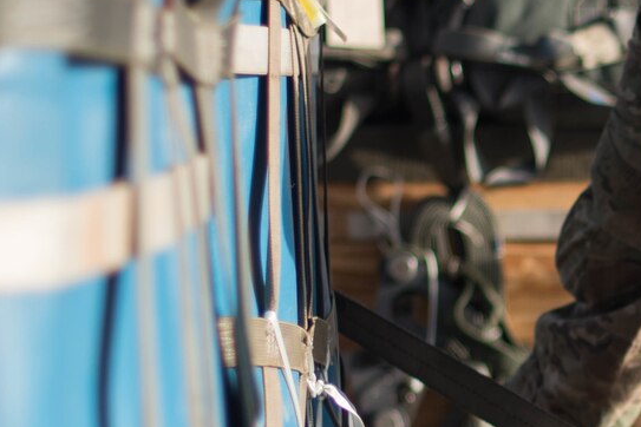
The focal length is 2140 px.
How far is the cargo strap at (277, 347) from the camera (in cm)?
225.4
